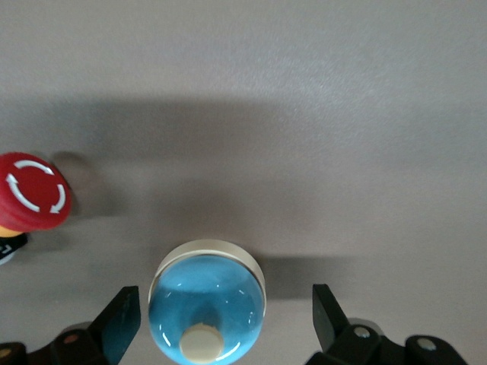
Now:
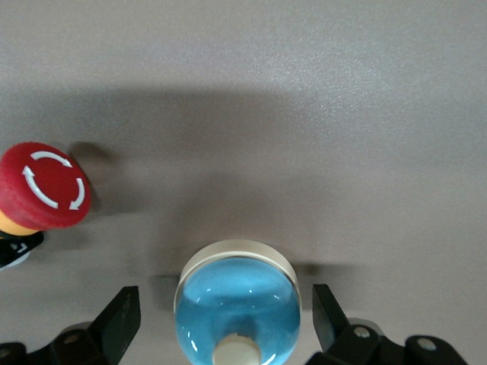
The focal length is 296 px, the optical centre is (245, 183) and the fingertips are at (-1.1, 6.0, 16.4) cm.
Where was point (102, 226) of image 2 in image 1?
[82, 228]
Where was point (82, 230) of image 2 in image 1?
[63, 231]
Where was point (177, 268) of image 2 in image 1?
[153, 266]
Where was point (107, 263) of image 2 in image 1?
[87, 263]
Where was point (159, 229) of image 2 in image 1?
[135, 230]
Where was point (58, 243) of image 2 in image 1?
[41, 244]
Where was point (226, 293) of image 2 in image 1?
[194, 287]
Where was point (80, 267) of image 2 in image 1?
[61, 266]
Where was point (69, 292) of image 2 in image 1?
[52, 291]
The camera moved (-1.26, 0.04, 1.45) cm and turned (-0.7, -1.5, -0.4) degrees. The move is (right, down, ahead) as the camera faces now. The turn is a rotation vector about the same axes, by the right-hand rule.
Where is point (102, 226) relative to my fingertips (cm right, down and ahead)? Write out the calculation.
Match in image 1: (82, 228)
Lens distortion: small
With the camera's turn undone = (82, 228) rotated by (0.7, 1.5, 0.4) degrees = (92, 223)
Shift in x = 92 − 102 = -10 px
Pixels from centre = 92 − 245 = -153 px
Depth = (focal length × move right − pixels from centre × move ahead) / shift = (296 × (-1.26) − (-153) × 1.45) / (-10) = (-372.96 − (-221.85)) / (-10) = -151.11 / (-10) = 15.1 cm
Right of the camera = (x − centre x) × depth / focal length = (102 − 245) × 15.1 / 296 = -7.3 cm
Down from the camera = (y − centre y) × depth / focal length = (226 − 183) × 15.1 / 296 = 2.2 cm
From the fingertips = (right, down, depth) − fingertips = (-7.3, 2.2, 15.1) − (-1.1, 6.0, 16.4) = (-6.2, -3.8, -1.3) cm
Between the fingers? no
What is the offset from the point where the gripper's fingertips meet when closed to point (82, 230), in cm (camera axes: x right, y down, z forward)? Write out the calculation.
Match in image 1: (63, 231)
Lens distortion: small
With the camera's turn undone = (63, 231) rotated by (0.7, 1.5, 0.4) degrees = (74, 225)
Shift in x = 74 − 82 = -8 px, too small to triangulate
Depth ≈ 14.5 cm
Right of the camera = (x − centre x) × depth / focal length = (82 − 245) × 14.5 / 296 = -8.0 cm
Down from the camera = (y − centre y) × depth / focal length = (230 − 183) × 14.5 / 296 = 2.3 cm
From the fingertips = (right, down, depth) − fingertips = (-8.0, 2.3, 14.5) − (-1.1, 6.0, 16.4) = (-6.9, -3.7, -1.9) cm
Between the fingers? no
